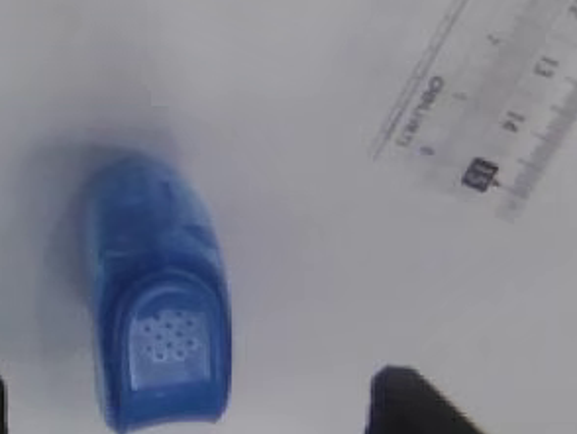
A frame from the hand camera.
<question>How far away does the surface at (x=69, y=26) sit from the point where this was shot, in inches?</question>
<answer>About 5.7 inches.</answer>
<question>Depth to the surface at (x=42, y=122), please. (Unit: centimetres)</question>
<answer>About 15.0 centimetres.</answer>
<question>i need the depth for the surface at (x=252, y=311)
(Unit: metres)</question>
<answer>About 0.173 metres.</answer>
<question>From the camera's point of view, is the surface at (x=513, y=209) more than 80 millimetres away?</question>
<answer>Yes.</answer>
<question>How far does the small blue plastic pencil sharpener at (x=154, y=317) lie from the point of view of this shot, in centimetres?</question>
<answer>About 13.0 centimetres.</answer>
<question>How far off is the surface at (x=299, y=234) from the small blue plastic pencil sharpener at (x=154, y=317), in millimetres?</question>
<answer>About 46 millimetres.</answer>
